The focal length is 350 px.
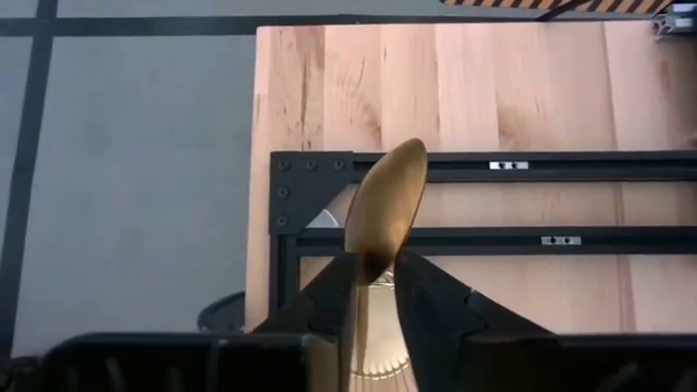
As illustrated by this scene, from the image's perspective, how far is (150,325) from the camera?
3.551 ft

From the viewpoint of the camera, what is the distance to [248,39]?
3.995 feet

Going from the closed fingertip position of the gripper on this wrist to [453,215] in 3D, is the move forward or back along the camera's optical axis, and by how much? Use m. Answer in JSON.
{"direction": "forward", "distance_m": 0.161}

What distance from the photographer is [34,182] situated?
1169 mm

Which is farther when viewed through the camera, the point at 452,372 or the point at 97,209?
the point at 97,209

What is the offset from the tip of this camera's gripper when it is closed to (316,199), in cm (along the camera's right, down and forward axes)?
(-3.2, -1.8, 14.8)

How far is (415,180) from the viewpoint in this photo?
0.104m

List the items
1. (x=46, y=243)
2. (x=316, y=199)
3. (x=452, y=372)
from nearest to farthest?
(x=452, y=372) → (x=316, y=199) → (x=46, y=243)

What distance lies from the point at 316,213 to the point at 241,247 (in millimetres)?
921

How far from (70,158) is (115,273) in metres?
0.428

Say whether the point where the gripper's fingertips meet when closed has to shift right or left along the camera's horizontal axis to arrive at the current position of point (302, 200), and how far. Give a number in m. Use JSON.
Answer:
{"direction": "left", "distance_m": 0.042}

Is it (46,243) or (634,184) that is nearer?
(634,184)

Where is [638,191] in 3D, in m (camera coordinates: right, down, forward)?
(0.222, -0.006, 0.265)

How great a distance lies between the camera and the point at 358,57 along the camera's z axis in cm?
29.5

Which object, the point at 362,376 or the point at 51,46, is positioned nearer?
the point at 362,376

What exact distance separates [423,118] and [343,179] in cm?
8.4

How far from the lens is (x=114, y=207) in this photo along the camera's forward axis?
1.146 metres

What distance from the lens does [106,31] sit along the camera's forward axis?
1.246 m

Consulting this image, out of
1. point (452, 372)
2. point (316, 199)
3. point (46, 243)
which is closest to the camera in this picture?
point (452, 372)

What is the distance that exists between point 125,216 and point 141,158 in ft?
0.641

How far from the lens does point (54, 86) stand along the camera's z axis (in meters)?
1.222

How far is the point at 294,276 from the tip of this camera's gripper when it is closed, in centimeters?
15.6

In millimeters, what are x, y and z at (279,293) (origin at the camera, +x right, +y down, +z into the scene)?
(-48, 68, 254)

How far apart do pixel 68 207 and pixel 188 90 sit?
55.0 centimetres

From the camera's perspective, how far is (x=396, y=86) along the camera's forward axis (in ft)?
0.947

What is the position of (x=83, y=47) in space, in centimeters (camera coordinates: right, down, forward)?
(-92.9, -53.8, 124.1)

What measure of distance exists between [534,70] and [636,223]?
0.460ft
